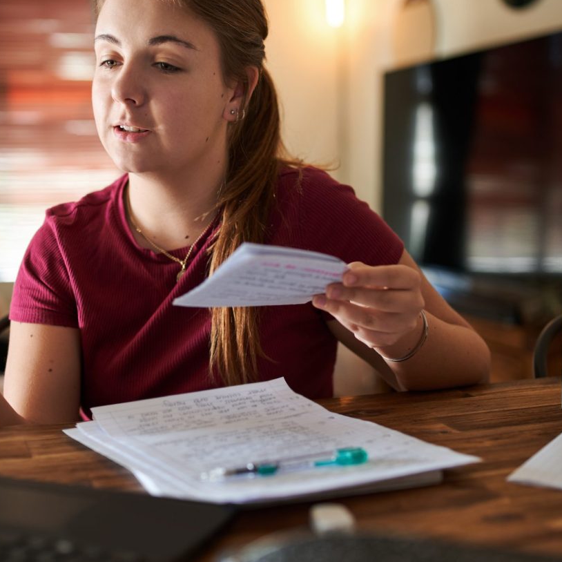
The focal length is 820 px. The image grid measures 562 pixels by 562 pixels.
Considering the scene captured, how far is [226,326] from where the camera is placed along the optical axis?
1.21 meters

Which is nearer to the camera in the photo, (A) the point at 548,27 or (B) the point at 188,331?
(B) the point at 188,331

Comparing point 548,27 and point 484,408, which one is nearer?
point 484,408

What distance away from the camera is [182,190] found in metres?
1.32

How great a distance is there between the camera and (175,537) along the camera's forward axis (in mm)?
567

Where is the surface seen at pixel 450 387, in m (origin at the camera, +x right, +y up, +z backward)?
(0.23, -0.14, -1.11)

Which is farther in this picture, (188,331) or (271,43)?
(271,43)

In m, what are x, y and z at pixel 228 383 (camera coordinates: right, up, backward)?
(-0.08, -0.15, -1.22)

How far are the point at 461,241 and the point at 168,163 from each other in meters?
2.30

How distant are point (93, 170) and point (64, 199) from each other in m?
0.23

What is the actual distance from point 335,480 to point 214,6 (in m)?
0.85

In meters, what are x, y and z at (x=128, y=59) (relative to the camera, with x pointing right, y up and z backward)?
(-0.22, 0.32, -1.19)

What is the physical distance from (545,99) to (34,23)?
2.85 meters

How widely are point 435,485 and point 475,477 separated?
43mm

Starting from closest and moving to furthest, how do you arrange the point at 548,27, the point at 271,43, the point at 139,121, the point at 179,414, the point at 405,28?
the point at 179,414 < the point at 139,121 < the point at 548,27 < the point at 405,28 < the point at 271,43

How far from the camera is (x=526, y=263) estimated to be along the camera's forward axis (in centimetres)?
293

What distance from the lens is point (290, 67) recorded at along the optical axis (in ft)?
15.3

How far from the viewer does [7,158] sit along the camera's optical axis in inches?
174

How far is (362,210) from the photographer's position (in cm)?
133

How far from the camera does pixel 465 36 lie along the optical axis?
11.4ft

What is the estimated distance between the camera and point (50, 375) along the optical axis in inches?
47.6

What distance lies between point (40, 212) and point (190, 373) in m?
3.53

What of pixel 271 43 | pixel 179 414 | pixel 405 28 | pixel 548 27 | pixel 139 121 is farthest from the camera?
pixel 271 43
